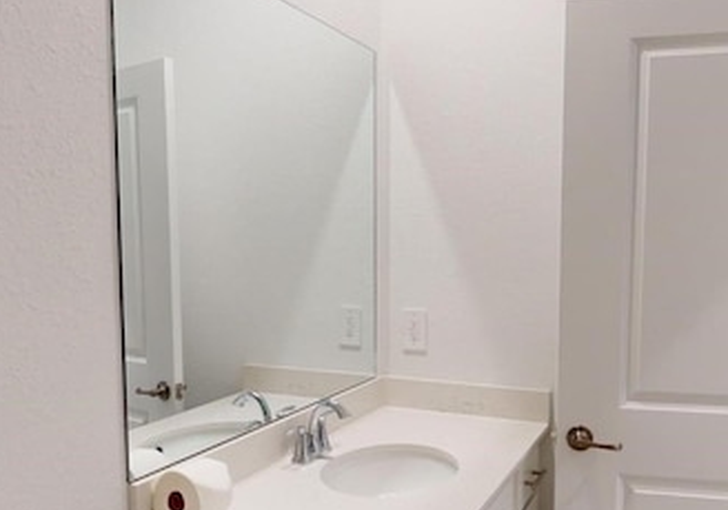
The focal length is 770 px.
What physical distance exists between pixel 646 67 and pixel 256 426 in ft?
4.09

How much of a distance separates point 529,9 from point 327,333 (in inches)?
43.0

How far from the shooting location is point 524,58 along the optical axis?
2275mm

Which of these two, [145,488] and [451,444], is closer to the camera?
[145,488]

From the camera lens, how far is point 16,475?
3.67ft

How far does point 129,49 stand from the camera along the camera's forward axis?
4.58 ft

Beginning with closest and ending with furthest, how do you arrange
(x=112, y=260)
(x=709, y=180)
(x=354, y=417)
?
(x=112, y=260) < (x=709, y=180) < (x=354, y=417)

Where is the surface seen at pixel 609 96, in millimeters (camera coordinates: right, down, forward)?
(583, -371, 1866)

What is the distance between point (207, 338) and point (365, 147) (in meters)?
0.91

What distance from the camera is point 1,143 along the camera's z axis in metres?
1.11

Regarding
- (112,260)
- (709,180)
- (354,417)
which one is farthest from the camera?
(354,417)

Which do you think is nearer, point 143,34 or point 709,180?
point 143,34

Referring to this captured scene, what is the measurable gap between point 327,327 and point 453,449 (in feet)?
1.63

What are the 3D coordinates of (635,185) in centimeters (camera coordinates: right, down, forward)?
(65, -16, 185)

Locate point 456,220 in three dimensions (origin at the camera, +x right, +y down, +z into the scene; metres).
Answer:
(0.28, -0.10, 2.35)

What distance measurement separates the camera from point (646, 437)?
1.85 metres

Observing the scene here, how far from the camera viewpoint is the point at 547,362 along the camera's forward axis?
2.23m

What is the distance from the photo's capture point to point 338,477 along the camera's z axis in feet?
6.02

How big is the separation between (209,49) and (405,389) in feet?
3.97

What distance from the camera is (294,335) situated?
6.64 ft

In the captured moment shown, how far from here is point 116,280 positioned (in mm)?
1336

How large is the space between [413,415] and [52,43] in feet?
4.90

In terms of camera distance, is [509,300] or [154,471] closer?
[154,471]
